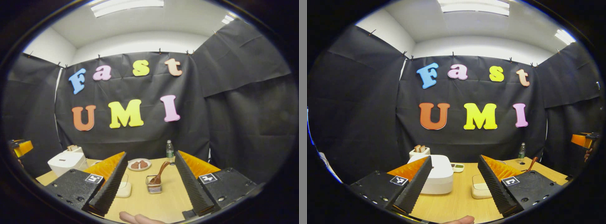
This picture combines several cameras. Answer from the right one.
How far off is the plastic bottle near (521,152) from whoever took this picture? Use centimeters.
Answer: Looks like 65.5 cm.
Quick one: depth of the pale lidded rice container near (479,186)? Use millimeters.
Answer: Depth: 398 mm.
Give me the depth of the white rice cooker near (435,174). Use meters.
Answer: 0.330 m.
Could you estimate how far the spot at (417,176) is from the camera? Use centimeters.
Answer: 7.8 cm or so.
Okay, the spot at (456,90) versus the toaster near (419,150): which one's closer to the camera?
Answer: It looks like the toaster near (419,150) is nearer.
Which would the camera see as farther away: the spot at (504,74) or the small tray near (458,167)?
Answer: The farther one is the spot at (504,74).
